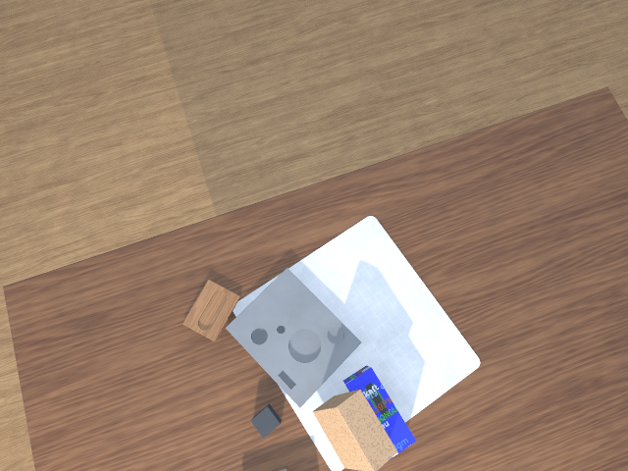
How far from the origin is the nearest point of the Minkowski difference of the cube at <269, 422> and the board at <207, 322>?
approximately 11.6 centimeters
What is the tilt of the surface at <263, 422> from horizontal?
approximately 0 deg
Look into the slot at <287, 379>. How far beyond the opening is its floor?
approximately 0.8 centimeters
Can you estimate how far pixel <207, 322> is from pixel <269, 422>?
approximately 16.5 centimeters
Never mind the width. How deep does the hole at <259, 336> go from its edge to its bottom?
approximately 1.1 centimeters
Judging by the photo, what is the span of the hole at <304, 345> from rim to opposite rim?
approximately 4.6 centimeters
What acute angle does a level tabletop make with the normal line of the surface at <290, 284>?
approximately 90 deg
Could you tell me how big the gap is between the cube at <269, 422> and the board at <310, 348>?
approximately 2.8 centimeters
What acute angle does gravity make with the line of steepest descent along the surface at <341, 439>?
approximately 22 deg
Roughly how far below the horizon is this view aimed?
approximately 76 deg
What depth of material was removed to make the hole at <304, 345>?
approximately 0.6 centimeters
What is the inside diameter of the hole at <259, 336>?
approximately 2.4 centimeters
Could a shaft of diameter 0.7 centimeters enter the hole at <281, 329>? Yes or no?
yes
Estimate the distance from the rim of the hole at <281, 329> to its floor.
approximately 1.2 centimeters
